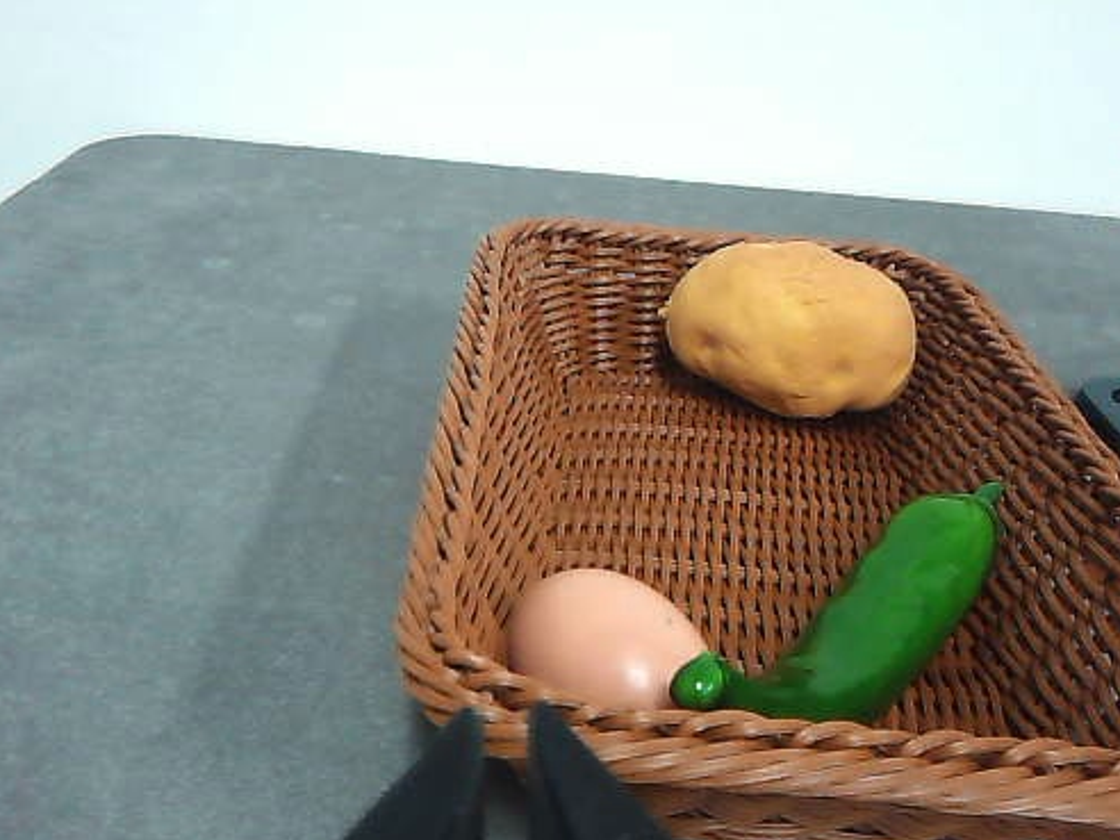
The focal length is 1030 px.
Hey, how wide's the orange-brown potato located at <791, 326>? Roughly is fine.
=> roughly 4 inches
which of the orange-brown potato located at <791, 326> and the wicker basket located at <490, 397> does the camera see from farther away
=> The orange-brown potato, I'd say.
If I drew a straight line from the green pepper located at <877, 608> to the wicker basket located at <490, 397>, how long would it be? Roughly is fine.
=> Around 5 inches, point to point.
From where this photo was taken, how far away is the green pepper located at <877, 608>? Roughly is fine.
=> It's about 11 inches away.
